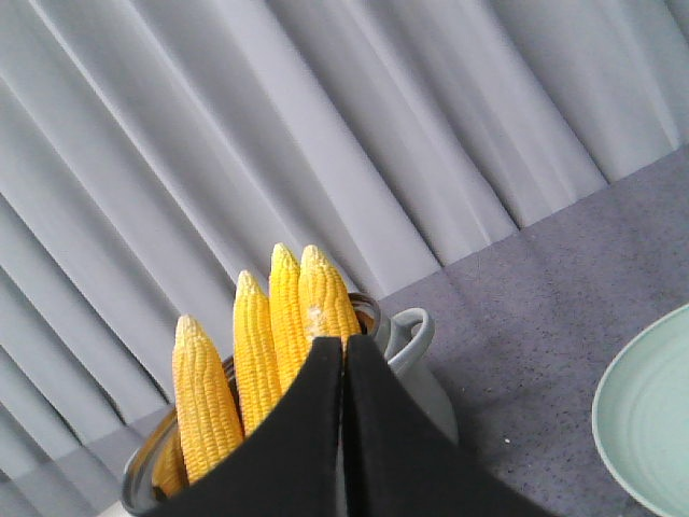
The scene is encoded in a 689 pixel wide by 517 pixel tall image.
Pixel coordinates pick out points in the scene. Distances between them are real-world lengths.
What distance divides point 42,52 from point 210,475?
2.986 ft

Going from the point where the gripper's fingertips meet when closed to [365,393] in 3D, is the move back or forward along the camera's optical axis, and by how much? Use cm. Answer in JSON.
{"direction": "back", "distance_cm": 3.0}

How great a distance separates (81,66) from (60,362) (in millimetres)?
580

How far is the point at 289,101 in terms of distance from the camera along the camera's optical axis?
0.761 meters

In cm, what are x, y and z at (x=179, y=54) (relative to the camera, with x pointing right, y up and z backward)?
(-23.4, 27.0, -77.2)

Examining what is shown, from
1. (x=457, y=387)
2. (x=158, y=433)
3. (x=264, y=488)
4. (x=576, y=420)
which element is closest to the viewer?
(x=264, y=488)

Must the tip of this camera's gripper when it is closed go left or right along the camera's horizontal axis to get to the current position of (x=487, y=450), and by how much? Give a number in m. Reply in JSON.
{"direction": "right", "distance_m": 0.111}

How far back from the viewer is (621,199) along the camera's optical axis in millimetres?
660

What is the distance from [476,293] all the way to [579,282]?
0.143 meters

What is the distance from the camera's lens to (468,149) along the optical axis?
2.445 feet

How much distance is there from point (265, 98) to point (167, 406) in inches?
23.99

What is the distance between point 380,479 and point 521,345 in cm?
48.6

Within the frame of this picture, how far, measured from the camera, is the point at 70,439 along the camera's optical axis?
1127 mm

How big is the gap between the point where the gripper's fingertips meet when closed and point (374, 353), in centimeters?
1.7

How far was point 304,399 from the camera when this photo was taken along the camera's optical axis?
0.290 feet

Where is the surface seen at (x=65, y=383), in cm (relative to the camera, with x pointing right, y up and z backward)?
(-54.5, -27.7, -106.4)

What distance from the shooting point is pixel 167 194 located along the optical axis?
877 mm

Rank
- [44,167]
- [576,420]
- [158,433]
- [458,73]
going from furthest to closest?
1. [44,167]
2. [458,73]
3. [158,433]
4. [576,420]

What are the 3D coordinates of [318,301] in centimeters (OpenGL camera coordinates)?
(-2.1, -4.8, -44.5)

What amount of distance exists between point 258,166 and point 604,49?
488 millimetres

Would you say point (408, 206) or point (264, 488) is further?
point (408, 206)

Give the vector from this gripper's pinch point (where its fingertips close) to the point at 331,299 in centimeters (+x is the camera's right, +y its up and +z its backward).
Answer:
(-1.0, -1.7, -32.4)

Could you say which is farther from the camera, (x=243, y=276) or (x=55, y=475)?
(x=55, y=475)

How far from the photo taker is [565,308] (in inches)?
20.71

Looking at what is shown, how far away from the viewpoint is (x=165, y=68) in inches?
31.24

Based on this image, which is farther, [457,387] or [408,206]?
[408,206]

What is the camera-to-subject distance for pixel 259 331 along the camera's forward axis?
494 mm
